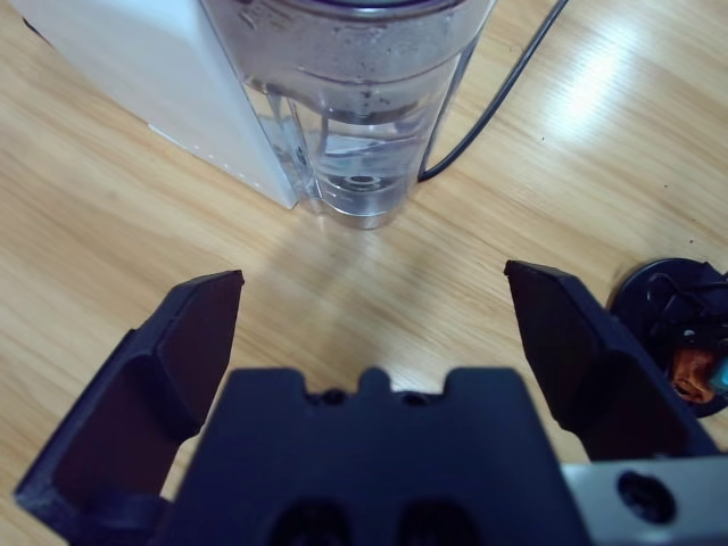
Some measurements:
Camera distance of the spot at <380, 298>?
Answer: Estimated at 0.236 meters.
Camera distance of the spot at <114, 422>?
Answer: Estimated at 0.064 meters.
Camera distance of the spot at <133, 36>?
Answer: Estimated at 0.120 meters.
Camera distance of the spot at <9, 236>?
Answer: Estimated at 0.233 meters.
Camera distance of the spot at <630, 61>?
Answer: Estimated at 0.270 meters.
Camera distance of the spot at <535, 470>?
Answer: Estimated at 0.044 meters.
